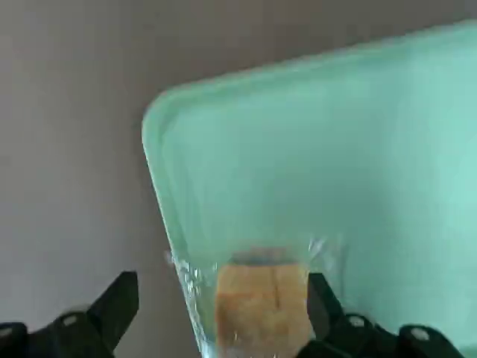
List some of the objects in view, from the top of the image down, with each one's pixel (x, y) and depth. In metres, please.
light green tray: [374, 146], 0.218 m
plastic-wrapped bread: [261, 310], 0.202 m

